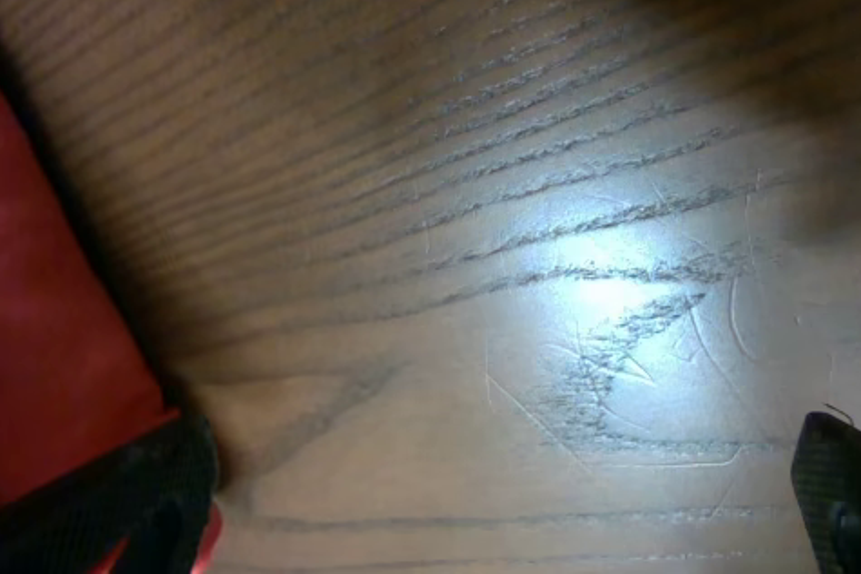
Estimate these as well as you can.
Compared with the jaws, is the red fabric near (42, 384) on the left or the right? Left.
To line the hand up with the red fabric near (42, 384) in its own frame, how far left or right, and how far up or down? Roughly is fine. Left: 12 centimetres, then down: 3 centimetres.
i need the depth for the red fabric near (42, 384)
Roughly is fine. Roughly 16 centimetres.
